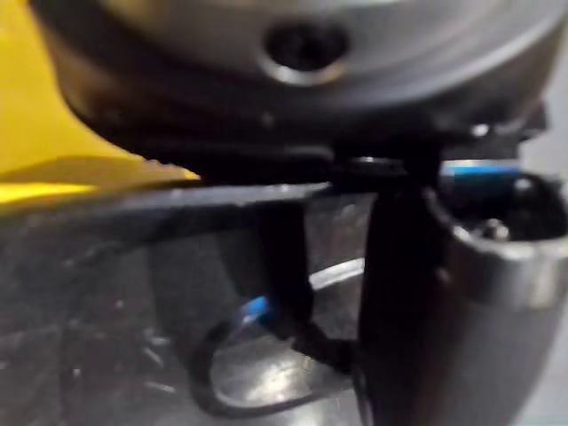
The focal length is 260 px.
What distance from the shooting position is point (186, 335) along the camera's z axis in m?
0.085

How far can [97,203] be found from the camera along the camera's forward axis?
5.1 cm

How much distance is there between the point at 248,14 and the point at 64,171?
0.060m

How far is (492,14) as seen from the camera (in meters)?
0.036

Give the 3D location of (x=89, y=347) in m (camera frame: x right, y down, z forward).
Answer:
(-0.050, 0.029, 0.064)

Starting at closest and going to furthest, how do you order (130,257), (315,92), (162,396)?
(315,92), (130,257), (162,396)

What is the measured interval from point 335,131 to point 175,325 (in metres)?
0.073

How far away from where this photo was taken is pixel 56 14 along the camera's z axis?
44 mm

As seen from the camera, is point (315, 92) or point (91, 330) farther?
point (91, 330)

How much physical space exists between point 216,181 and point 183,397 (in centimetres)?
7.5

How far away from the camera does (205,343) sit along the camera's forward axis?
0.091m

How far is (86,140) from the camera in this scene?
8.7 centimetres

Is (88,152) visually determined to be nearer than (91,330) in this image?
No

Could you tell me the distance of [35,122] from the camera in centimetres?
8.8

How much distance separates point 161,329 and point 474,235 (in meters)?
0.080

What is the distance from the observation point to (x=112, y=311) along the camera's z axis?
0.063 metres

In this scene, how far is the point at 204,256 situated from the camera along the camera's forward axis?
2.98 inches

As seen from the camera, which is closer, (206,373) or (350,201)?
(350,201)

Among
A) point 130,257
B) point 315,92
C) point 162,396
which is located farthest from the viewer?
point 162,396

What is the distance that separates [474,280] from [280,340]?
0.076 m

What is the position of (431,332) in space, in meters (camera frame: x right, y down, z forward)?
(0.023, 0.018, 0.045)

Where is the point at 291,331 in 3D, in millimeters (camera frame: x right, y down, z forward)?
(-1, 35, 90)

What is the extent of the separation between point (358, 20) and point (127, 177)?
0.204 ft
